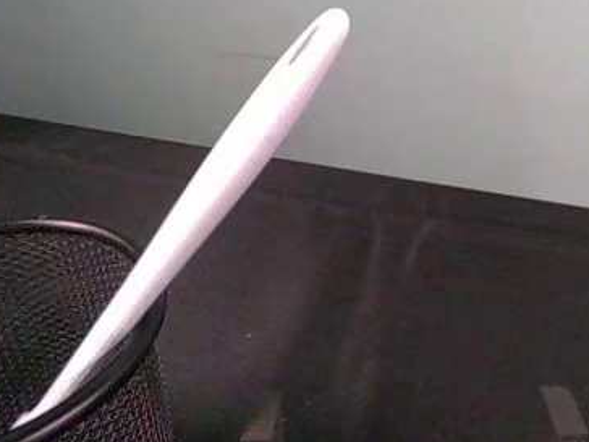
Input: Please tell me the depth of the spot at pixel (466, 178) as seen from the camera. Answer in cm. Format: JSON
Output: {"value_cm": 72.2}
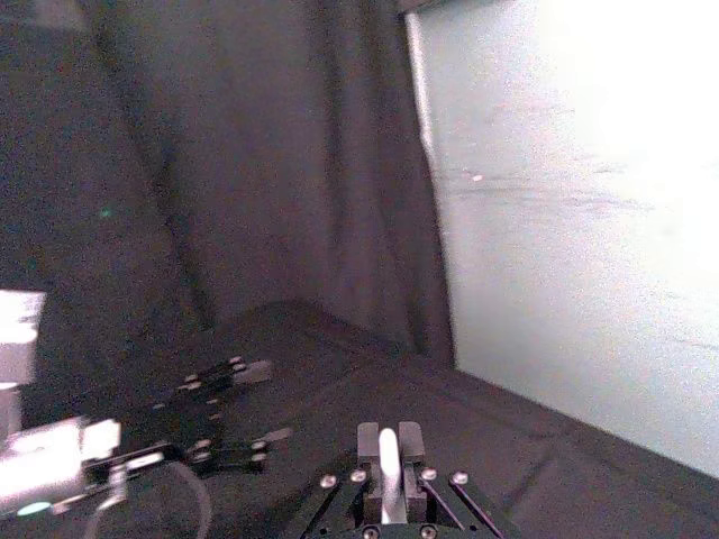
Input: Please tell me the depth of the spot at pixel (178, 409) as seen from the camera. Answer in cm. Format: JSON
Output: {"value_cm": 36.4}
